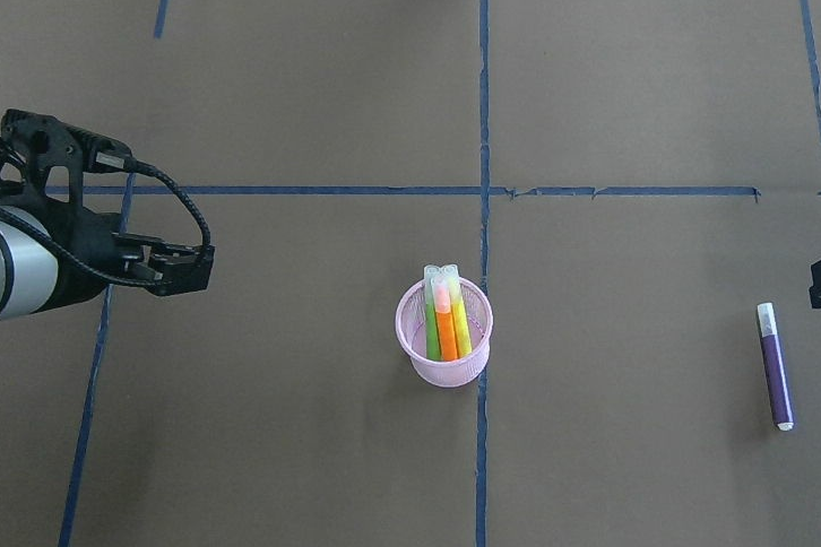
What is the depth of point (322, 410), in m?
0.809
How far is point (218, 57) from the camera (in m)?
0.960
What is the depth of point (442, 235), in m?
0.883
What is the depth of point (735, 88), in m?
0.947
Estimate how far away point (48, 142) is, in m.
0.519
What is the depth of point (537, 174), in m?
0.906
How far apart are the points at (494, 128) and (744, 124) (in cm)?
29.6
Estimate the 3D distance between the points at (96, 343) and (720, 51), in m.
0.789
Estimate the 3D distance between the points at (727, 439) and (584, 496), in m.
0.158
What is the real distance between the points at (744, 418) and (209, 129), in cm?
68.1
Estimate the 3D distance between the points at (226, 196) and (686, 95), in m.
0.549
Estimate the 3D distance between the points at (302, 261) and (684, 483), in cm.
46.5
